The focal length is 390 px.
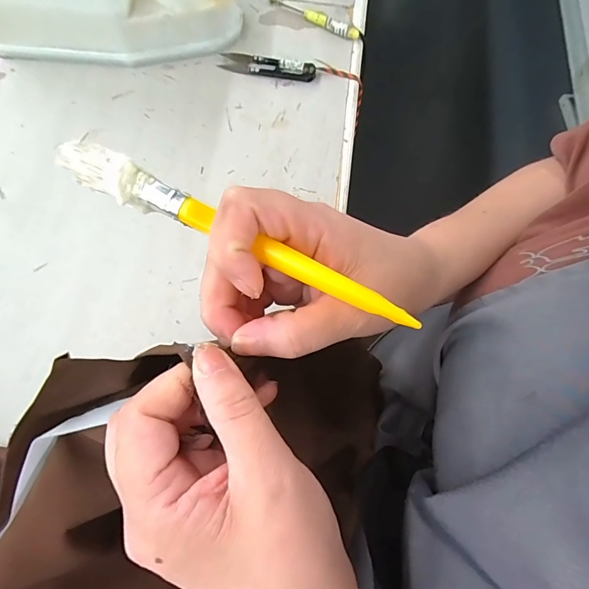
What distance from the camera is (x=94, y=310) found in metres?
0.336

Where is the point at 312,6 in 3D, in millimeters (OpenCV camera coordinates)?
(21, -326, 445)

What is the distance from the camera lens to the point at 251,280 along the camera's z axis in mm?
158

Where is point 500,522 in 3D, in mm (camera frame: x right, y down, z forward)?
(77, 85, 146)

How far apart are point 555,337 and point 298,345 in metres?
0.122

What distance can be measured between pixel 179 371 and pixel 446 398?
0.488 ft

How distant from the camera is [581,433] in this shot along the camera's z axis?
0.142 m

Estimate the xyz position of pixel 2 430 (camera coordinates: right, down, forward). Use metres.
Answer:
(-0.222, 0.104, 0.299)

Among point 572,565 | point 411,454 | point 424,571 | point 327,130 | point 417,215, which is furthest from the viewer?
point 417,215

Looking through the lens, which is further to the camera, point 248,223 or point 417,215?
point 417,215

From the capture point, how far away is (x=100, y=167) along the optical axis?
6.72 inches

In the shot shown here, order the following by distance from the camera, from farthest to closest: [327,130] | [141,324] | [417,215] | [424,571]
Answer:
[417,215] > [327,130] > [141,324] > [424,571]

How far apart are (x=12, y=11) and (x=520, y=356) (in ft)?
1.659

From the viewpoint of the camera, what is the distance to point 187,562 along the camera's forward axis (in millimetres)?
136

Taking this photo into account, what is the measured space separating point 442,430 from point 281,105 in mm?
344

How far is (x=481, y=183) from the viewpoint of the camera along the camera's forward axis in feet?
6.532

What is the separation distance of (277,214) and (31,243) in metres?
0.293

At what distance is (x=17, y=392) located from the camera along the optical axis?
0.313 meters

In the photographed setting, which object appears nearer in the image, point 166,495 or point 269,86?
point 166,495

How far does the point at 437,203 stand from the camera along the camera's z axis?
2006mm

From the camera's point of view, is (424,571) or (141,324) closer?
(424,571)

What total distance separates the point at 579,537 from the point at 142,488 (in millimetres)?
146

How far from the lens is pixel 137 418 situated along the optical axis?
0.148m
